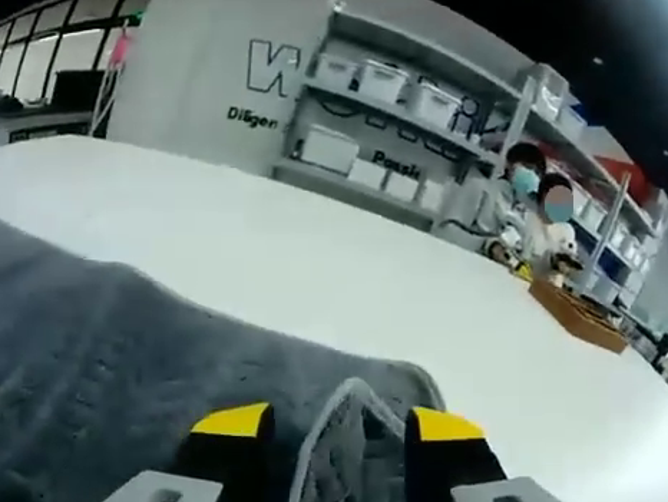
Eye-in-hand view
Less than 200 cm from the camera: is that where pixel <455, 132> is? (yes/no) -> No
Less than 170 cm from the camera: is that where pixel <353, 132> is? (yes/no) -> No
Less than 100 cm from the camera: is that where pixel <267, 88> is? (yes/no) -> No
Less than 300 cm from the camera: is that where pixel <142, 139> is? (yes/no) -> Yes
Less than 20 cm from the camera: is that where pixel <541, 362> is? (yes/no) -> No
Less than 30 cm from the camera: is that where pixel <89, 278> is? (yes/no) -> Yes
